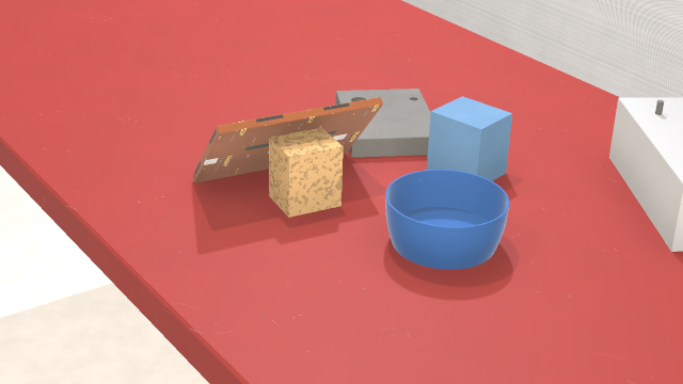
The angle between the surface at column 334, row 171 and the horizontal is 90 degrees.
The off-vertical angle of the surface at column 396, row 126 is 90 degrees.
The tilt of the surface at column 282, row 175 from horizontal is 90 degrees.
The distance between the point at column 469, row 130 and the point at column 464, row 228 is 13.1cm.
